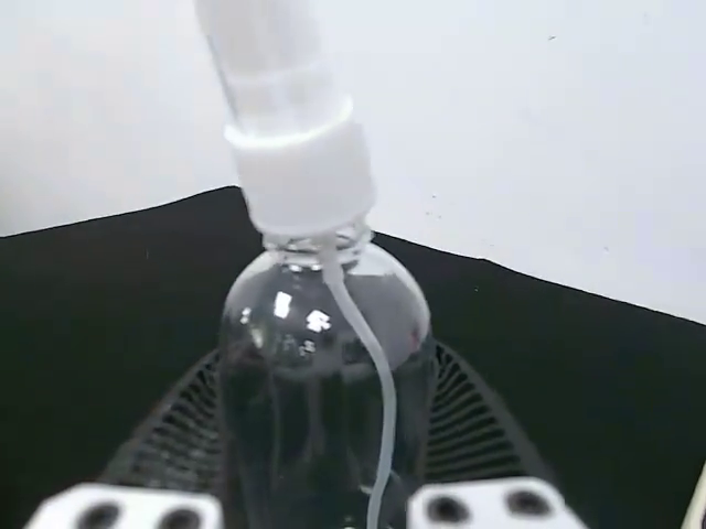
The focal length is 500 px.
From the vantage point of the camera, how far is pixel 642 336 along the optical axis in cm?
26.5

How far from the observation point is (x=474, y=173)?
14.55 inches

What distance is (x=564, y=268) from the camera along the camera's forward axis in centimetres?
35.3

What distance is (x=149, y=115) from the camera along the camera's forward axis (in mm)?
570

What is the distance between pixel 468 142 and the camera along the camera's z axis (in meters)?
0.36

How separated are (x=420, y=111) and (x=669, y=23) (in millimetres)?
161

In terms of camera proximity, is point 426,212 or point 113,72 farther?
point 113,72

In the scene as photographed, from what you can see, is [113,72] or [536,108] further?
[113,72]

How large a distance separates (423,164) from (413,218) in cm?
4.6

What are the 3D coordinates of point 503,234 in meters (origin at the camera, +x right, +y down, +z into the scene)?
(0.117, -0.018, 0.372)

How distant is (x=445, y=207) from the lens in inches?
15.50

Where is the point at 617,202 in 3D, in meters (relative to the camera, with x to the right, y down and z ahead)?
(0.171, -0.036, 0.317)

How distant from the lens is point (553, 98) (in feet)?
1.05

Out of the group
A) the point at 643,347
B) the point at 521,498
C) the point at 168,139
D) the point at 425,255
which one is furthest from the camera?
the point at 168,139

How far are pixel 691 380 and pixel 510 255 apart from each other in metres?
0.16

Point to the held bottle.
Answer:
[321,376]

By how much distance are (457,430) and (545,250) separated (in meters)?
0.29

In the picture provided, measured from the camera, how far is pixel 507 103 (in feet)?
1.10
